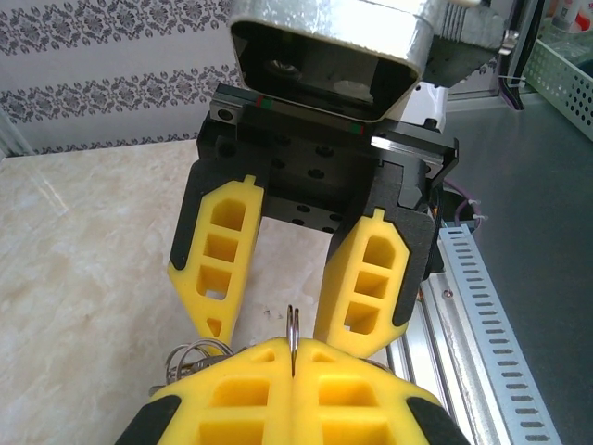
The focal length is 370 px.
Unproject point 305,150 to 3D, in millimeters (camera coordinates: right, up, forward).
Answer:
(6, 28, 135)

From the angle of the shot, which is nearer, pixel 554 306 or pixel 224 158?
pixel 224 158

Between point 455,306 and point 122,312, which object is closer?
point 455,306

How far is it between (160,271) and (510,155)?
0.547m

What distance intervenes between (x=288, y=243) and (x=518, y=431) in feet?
1.025

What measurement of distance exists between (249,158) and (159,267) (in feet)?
1.337

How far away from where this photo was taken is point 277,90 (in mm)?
115

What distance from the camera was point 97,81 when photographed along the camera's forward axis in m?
0.700

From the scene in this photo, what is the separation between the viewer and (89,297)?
0.474 m

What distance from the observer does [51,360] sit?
1.373 feet

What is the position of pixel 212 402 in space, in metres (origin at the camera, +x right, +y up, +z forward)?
(-0.014, -0.033, 0.067)

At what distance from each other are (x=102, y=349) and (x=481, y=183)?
1.800 ft

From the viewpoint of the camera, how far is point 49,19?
2.039ft

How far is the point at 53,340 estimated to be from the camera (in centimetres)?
43.6

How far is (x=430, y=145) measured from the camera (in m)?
0.139

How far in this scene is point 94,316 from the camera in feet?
1.487

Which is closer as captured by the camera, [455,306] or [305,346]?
[305,346]

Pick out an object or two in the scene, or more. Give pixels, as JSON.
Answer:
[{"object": "keyring", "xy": [292, 326]}]
